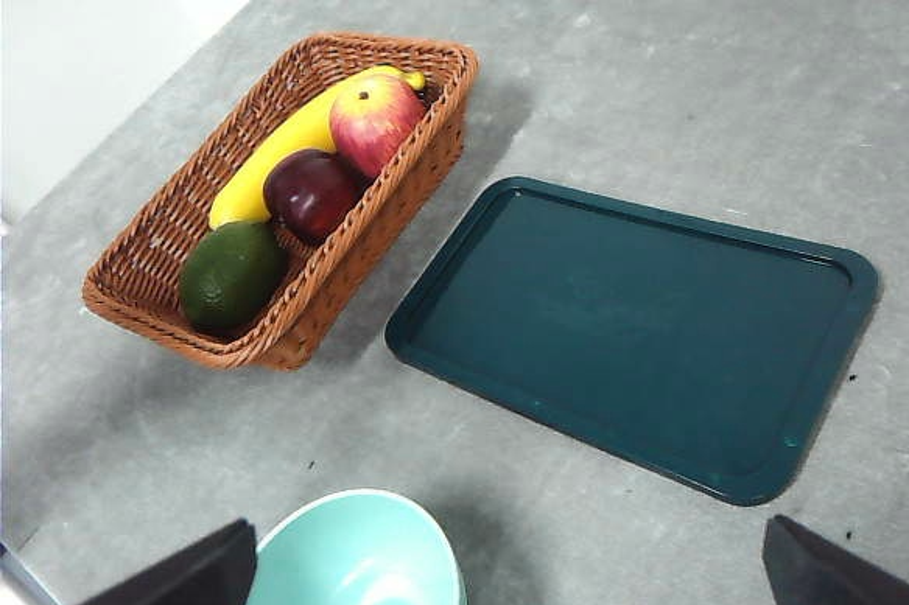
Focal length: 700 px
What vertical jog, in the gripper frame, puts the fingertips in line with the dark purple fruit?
Up 13 mm.

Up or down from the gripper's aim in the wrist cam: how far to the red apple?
Up 57 mm.

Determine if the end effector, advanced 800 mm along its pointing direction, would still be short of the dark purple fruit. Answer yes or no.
No.

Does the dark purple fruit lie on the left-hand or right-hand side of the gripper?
Left.

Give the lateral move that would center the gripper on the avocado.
Left 186 mm.

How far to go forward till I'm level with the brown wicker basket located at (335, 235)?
About 342 mm.

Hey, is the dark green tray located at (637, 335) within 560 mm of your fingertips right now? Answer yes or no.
Yes.

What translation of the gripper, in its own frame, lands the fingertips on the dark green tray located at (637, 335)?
Right 75 mm; down 58 mm; forward 289 mm.

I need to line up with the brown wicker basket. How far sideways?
Left 111 mm.

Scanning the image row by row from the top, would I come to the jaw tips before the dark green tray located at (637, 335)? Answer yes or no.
No.

